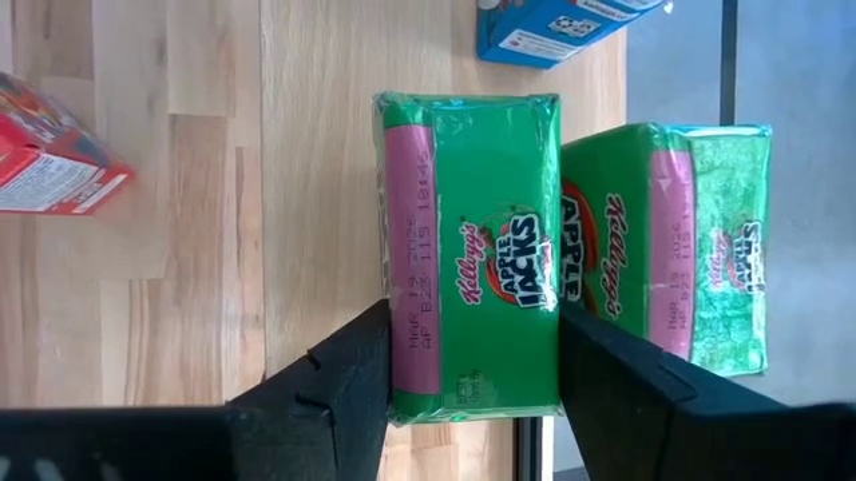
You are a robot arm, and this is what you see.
**Let's figure out how wide the green printed cardboard cereal box at (468,147) is.
(1) 53 mm
(2) 78 mm
(3) 36 mm
(4) 115 mm**
(3)

**From where this photo was taken, how far away is the red box at (63,173)?
(1) 410 mm
(2) 216 mm**
(2)

**Which has the lower depth value, the blue box at (532,32) or the green printed cardboard cereal box at (468,147)?
(1) the green printed cardboard cereal box
(2) the blue box**
(1)

**In the real world, how long is the green printed cardboard cereal box at (468,147)?
(1) 117 mm
(2) 67 mm**
(2)

